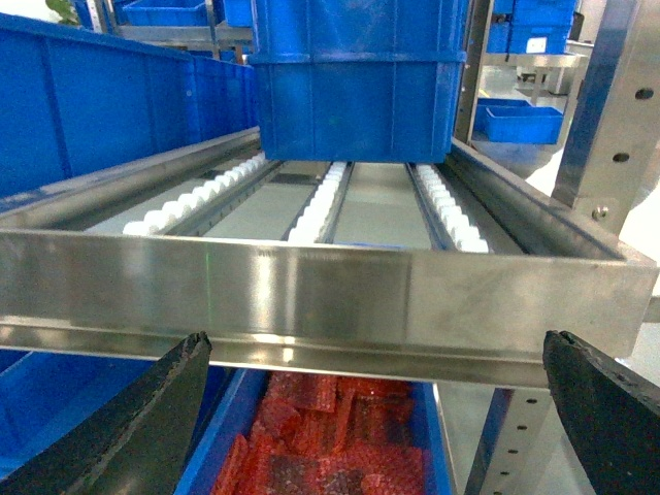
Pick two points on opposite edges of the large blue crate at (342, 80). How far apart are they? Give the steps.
True size ~ 32.4 cm
Endpoints: (258, 80), (459, 80)
Size in the image = 459 - 258 = 201 px
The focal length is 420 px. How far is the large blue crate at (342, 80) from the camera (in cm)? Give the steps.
Distance from the camera = focal length * true size / size in the image = 420 * 32.4 / 201 = 67.7 cm
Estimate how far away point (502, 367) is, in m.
0.29
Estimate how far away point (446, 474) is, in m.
0.56
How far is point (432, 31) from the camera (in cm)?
62.3
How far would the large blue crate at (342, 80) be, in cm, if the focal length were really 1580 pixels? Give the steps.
Distance from the camera = focal length * true size / size in the image = 1580 * 32.4 / 201 = 254.7 cm
